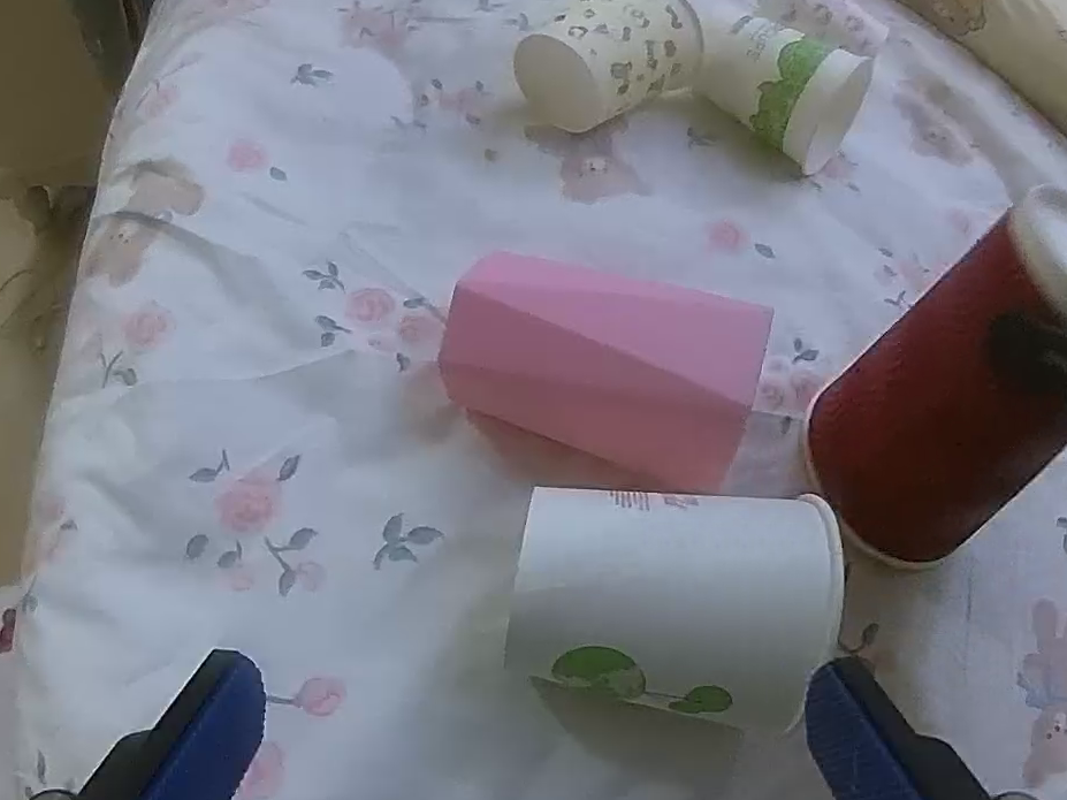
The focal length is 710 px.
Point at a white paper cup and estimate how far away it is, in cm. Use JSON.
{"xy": [672, 621], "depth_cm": 17.1}
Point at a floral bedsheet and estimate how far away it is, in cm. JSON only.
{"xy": [412, 211], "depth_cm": 28.0}
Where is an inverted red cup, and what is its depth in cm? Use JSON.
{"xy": [949, 418], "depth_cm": 18.6}
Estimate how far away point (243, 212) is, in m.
0.259
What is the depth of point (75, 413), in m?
0.217
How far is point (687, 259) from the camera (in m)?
0.287
